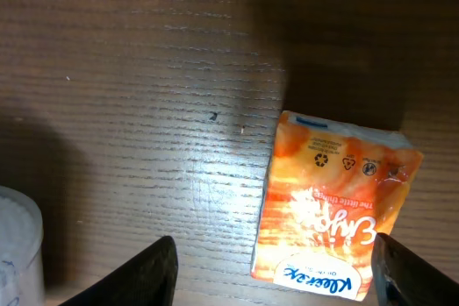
The along-axis distance from the fingertips to the orange packet at column 343, row 167 works out to 2 cm.
The lateral offset of the orange packet at column 343, row 167 from the gripper fingertips is 3 cm to the right.
